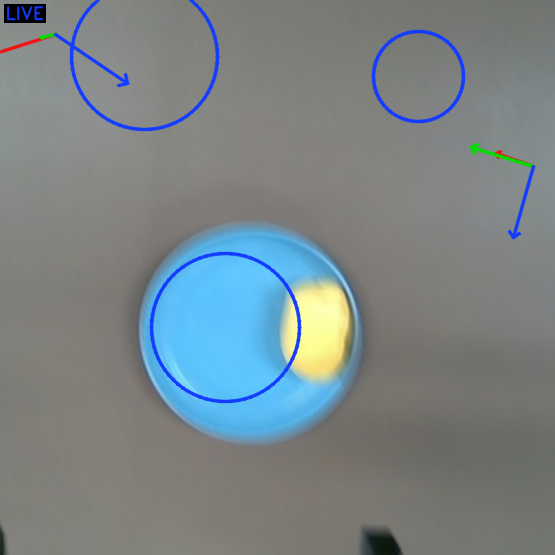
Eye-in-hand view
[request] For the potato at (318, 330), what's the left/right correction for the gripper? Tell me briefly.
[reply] Roughly 9.1 cm to the right.
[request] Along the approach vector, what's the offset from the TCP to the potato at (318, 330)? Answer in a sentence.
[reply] That'd be 36.5 cm.
